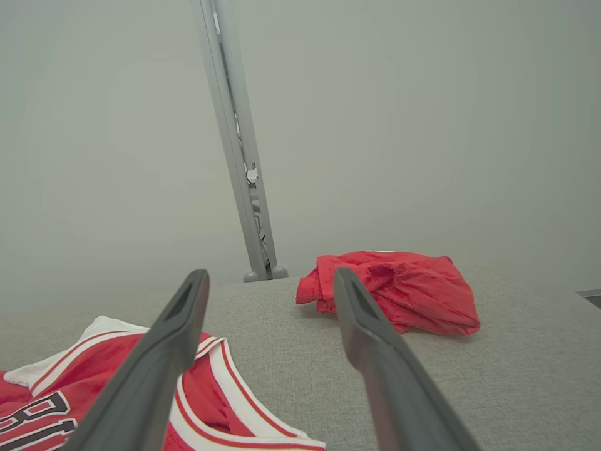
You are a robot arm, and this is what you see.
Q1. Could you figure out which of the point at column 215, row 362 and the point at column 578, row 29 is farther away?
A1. The point at column 578, row 29, by depth.

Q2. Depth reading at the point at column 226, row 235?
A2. It's about 0.730 m away.

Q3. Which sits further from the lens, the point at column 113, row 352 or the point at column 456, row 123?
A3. I think the point at column 456, row 123.

